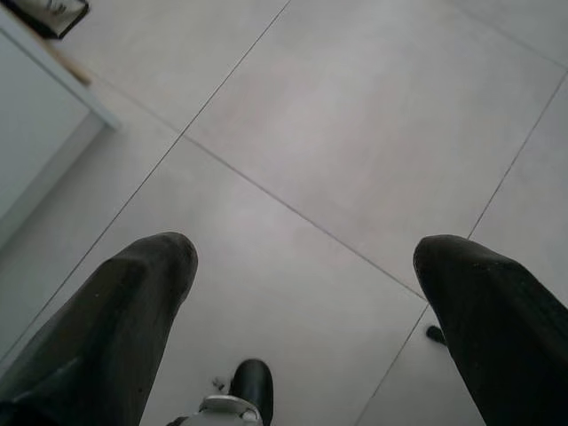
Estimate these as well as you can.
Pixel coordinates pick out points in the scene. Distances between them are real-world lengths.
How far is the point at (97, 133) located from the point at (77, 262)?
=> I'd say 25.2 centimetres.
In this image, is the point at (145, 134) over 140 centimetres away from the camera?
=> nope
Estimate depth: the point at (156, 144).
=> It's roughly 70.4 centimetres from the lens.
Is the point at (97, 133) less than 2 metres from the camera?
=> yep
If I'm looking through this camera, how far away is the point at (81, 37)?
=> Depth: 77.8 centimetres.
